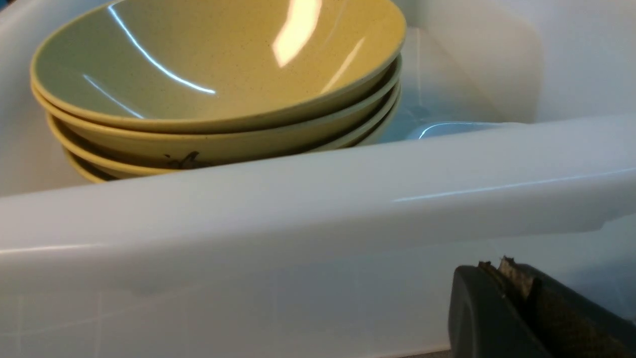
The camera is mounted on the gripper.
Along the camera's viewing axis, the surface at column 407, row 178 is 134 millimetres out.
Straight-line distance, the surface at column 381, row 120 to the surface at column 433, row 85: 245 millimetres.
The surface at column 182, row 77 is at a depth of 372 millimetres.
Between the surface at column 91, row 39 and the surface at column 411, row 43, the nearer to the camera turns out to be the surface at column 91, row 39.
